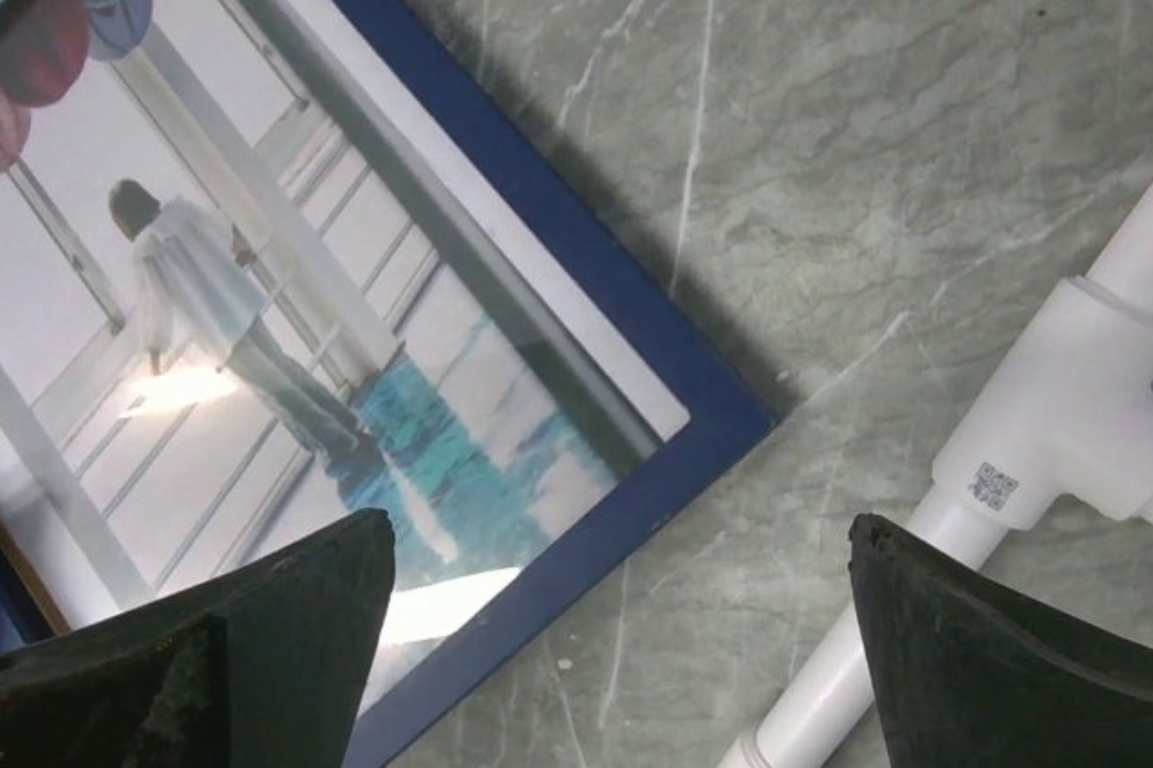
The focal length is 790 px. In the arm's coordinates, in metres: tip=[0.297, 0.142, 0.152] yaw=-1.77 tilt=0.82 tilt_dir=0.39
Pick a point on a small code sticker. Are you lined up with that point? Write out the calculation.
Small code sticker: at (993, 487)
Spot straight below the gripper: (848, 409)
Error right in the picture ≈ 0.051 m
Error up in the picture ≈ -0.011 m
Picture right, in the arm's axes = (cos(yaw), sin(yaw)) = (cos(-1.77), sin(-1.77)) = (-0.198, -0.980)
Picture up, in the arm's axes = (-sin(yaw), cos(yaw)) = (0.980, -0.198)
Move = error right · picture right + error up · picture up = 0.051 · (-0.198, -0.980) + (-0.011) · (0.980, -0.198) = (-0.021, -0.048) m
New position = tip + move = (0.297, 0.142) + (-0.021, -0.048) = (0.276, 0.094) m
Length of the move = √((-0.021)² + (-0.048)²) = 0.052 m
Lined up (within 0.02 m)? 0.052 ≥ 0.02, so no
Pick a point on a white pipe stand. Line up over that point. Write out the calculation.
White pipe stand: at (1067, 429)
Spot straight below the gripper: (848, 409)
Error right in the picture ≈ 0.068 m
Error up in the picture ≈ 0.007 m, after correcting for the viewing angle (in raw pixels, the point is below the landing spot)
Picture right, in the arm's axes = (cos(yaw), sin(yaw)) = (cos(-1.77), sin(-1.77)) = (-0.198, -0.980)
Picture up, in the arm's axes = (-sin(yaw), cos(yaw)) = (0.980, -0.198)
Move = error right · picture right + error up · picture up = 0.068 · (-0.198, -0.980) + 0.007 · (0.980, -0.198) = (-0.007, -0.068) m
New position = tip + move = (0.297, 0.142) + (-0.007, -0.068) = (0.290, 0.074) m
Length of the move = √((-0.007)² + (-0.068)²) = 0.068 m
Lined up before the move (within 0.02 m)? 0.068 ≥ 0.02, so no
